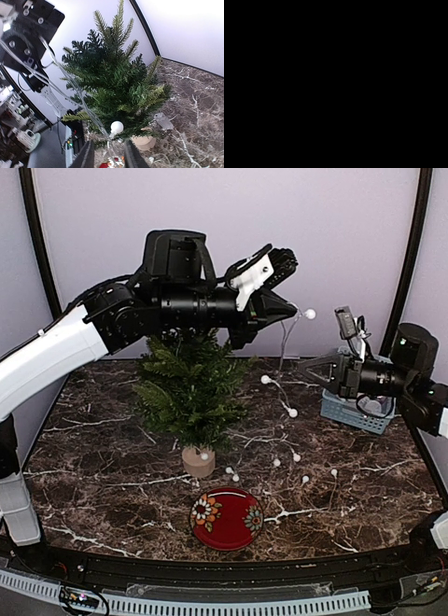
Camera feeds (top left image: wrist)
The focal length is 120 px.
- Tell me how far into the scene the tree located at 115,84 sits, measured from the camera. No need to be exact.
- 10 inches
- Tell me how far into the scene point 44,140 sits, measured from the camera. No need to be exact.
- 28 inches
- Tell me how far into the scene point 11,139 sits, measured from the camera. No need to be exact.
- 65 inches
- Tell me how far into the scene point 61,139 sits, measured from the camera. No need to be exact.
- 25 inches
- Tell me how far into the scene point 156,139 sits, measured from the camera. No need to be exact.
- 15 inches
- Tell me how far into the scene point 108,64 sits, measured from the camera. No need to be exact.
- 8 inches
